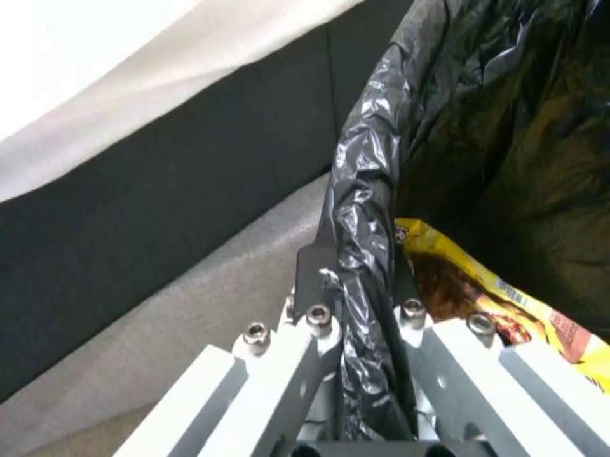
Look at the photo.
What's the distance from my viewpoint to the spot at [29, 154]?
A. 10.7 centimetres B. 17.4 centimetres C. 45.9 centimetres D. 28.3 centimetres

B

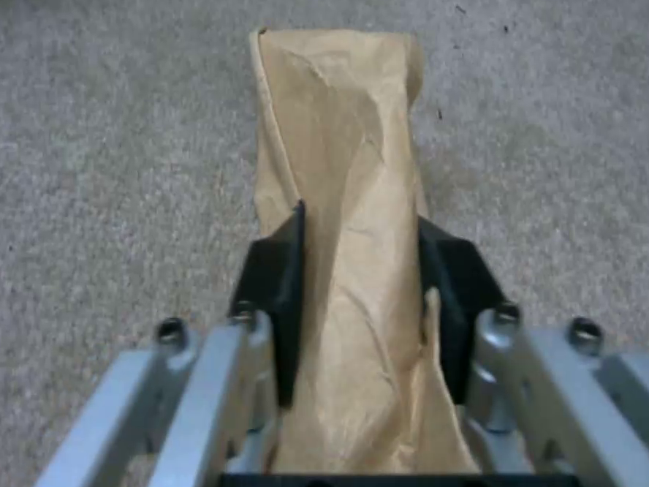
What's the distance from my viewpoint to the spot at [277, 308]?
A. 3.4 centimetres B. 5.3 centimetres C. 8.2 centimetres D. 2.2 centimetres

C

